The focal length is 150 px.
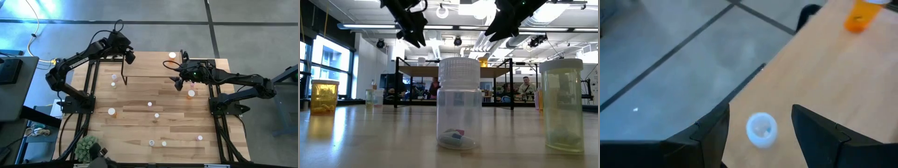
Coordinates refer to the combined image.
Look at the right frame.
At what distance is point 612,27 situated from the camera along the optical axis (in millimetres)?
1783

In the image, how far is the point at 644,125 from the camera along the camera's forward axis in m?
1.219

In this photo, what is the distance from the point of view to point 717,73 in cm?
137.1

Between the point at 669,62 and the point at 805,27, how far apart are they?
149.8 cm

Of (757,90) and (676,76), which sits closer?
(757,90)

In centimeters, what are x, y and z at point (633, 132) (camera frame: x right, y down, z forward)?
(-94.2, 37.6, 120.1)

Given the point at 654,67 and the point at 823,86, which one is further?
the point at 654,67

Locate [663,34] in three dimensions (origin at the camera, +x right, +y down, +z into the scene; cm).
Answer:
(-97.0, -56.4, 166.5)

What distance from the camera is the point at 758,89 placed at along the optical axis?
0.776 feet

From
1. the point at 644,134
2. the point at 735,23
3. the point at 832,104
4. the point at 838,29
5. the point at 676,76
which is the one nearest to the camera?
the point at 832,104

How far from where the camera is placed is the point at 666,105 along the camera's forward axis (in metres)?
1.280

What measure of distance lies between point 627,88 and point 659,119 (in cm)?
49.7

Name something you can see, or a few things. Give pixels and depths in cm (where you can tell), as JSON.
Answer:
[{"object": "orange bottle", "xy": [861, 14], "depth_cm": 25.8}, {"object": "small bluish-clear bottle", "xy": [761, 129]}]

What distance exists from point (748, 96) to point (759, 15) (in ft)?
5.470

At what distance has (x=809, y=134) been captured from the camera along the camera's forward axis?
3.25 inches

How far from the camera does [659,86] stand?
1369 millimetres

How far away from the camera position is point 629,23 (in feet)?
5.893

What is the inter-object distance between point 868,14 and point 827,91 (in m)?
0.159
